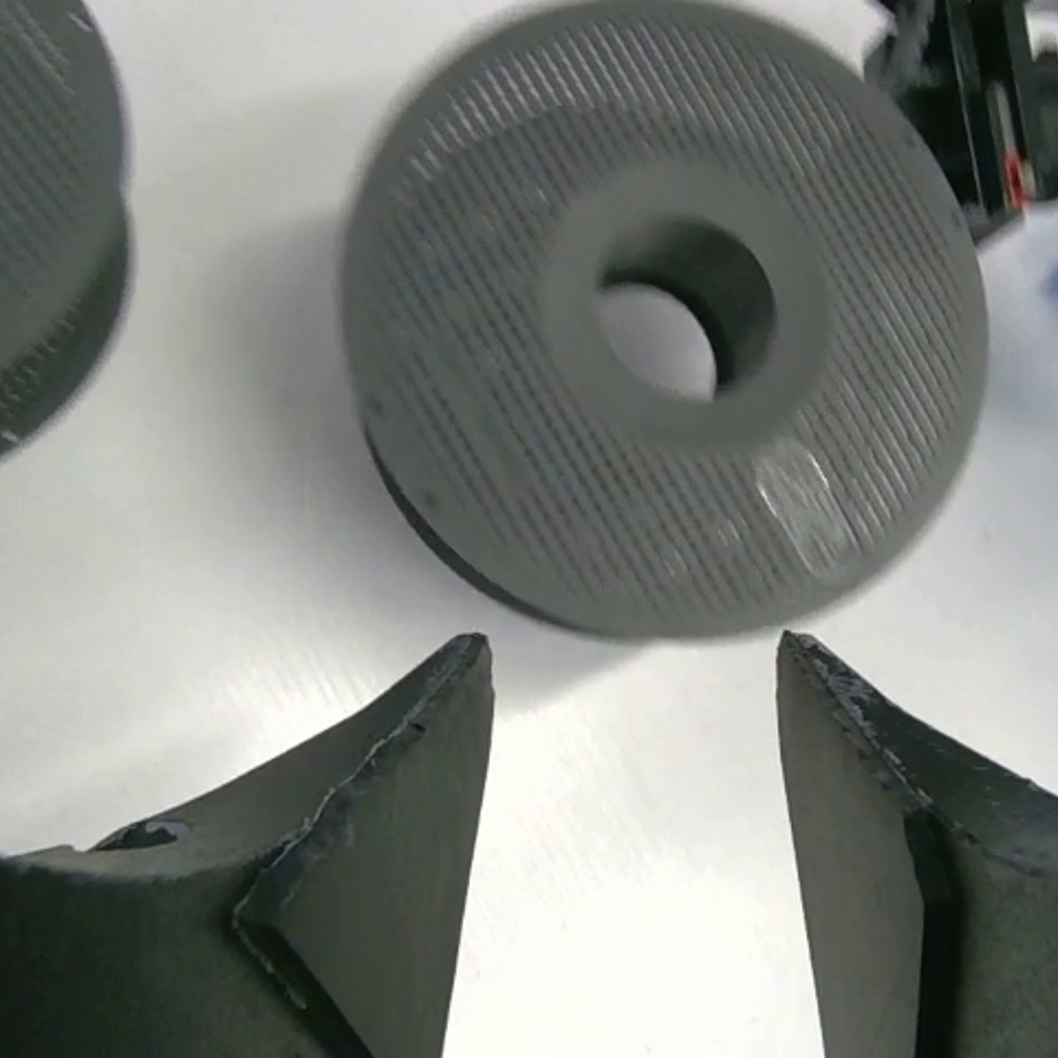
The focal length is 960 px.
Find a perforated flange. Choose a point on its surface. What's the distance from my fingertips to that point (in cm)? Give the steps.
Where the fingertips would meet: at (643, 658), depth ≈ 14.9 cm
Perforated flange: at (649, 144), depth ≈ 28.0 cm
Ahead = object depth - fingertip depth = 28.0 - 14.9 = 13.1 cm
Right of the fingertips ≈ 0.0 cm
Down from the fingertips ≈ -13.4 cm
Distance = √(ahead² + right² + down²) = √(13.1² + 0.0² + (-13.4)²) = 18.7 cm
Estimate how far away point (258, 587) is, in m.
0.330
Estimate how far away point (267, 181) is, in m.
0.369
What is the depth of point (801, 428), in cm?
28.4
